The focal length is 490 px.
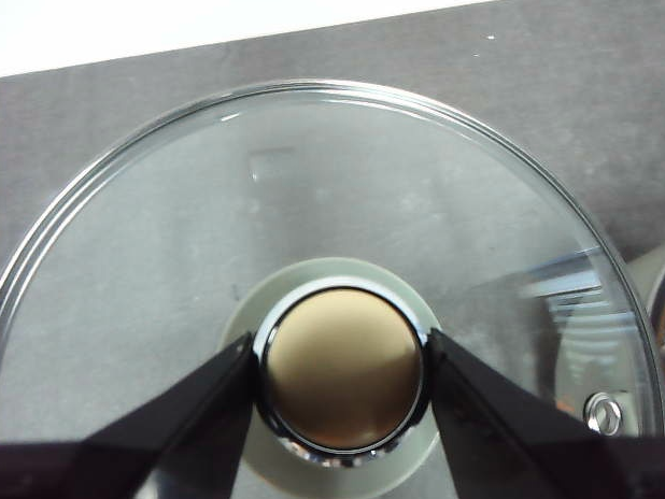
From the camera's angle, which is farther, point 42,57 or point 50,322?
point 42,57

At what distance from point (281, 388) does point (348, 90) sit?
0.123m

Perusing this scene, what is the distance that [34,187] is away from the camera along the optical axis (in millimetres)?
486

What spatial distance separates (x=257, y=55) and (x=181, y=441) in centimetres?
52.6

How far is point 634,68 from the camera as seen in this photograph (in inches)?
20.61

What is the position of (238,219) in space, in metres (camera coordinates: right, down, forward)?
(-0.090, -0.028, 0.468)

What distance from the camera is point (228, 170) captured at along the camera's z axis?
19.16 inches

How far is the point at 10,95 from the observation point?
0.528 metres

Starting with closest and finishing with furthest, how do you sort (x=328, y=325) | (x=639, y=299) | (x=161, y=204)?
(x=328, y=325)
(x=639, y=299)
(x=161, y=204)

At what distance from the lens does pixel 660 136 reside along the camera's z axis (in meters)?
0.483

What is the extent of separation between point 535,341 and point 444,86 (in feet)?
0.920

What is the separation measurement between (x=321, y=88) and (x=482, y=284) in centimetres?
30.3

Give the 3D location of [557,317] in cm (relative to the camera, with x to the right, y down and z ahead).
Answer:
(19.6, 6.0, 42.4)

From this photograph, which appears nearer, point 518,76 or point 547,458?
point 547,458

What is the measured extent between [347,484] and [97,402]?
0.352m

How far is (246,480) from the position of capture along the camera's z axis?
0.385 meters

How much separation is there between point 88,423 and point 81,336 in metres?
0.073

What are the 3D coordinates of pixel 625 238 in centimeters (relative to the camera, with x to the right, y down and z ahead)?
(26.8, -1.0, 44.4)

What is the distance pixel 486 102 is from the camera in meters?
0.514

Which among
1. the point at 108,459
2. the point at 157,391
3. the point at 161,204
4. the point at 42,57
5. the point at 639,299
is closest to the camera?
the point at 108,459

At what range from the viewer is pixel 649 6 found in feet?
1.832

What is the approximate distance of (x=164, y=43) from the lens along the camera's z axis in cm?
52.7

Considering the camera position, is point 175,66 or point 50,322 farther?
point 175,66
